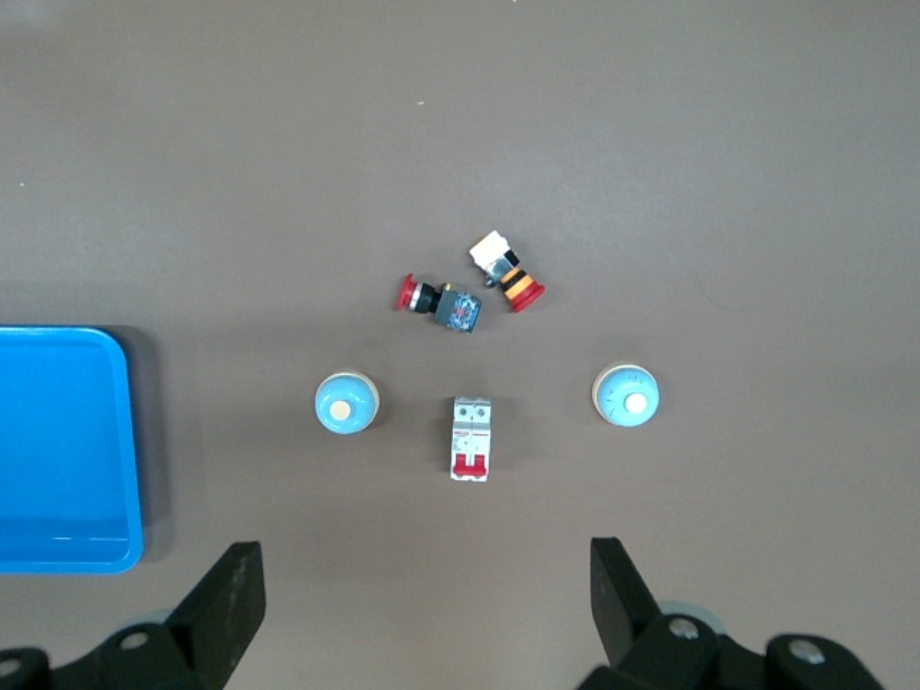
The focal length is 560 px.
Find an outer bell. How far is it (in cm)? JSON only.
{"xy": [626, 396], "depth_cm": 53.7}
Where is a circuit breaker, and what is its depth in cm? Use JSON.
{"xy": [470, 439], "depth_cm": 51.8}
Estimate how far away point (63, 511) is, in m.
0.600
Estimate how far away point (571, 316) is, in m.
0.563
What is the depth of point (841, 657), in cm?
9.4
